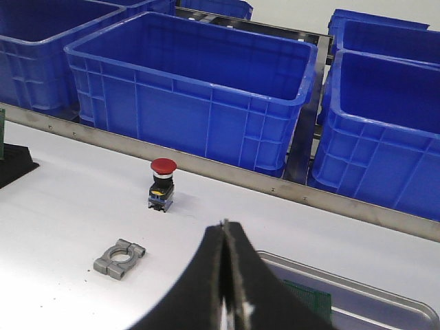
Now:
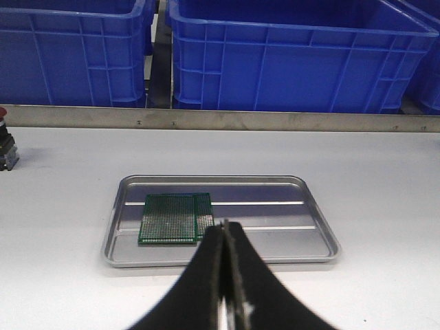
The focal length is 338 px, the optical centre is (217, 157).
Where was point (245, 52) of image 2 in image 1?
[400, 154]
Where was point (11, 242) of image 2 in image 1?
[158, 286]
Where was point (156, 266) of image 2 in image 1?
out of view
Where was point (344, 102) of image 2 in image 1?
out of view
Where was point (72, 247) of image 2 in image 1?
hidden
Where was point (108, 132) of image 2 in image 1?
[244, 192]
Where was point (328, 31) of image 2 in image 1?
out of view
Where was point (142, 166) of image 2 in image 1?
[270, 239]
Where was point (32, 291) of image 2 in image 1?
out of view
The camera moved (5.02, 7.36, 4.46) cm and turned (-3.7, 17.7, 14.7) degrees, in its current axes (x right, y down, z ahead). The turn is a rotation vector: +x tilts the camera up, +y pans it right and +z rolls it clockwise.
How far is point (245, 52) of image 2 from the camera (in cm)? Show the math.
In image 1: (400, 154)
Lens distortion: small
With the camera's turn undone = (400, 154) rotated by (3.7, -17.7, -14.7) degrees = (274, 104)
Parallax in y = 104 - 52 = 52 px
Pixels from centre = 104 - 157 = -53 px
Depth = (focal length * move down - pixels from centre * move ahead) / parallax = (338 * 7.36 - (-53) * 4.46) / 52 = (2487.68 - (-236.38)) / 52 = 2724.06 / 52 = 52.4 cm
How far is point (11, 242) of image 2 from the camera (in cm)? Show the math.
In image 1: (158, 286)
Lens distortion: small
With the camera's turn undone = (158, 286) rotated by (3.7, -17.7, -14.7) degrees = (81, 297)
Parallax in x = 81 - 11 = 70 px
Pixels from centre = 81 - 217 = -136 px
Depth = (focal length * move right - pixels from centre * move ahead) / parallax = (338 * 5.02 - (-136) * 4.46) / 70 = (1696.76 - (-606.56)) / 70 = 2303.32 / 70 = 32.9 cm
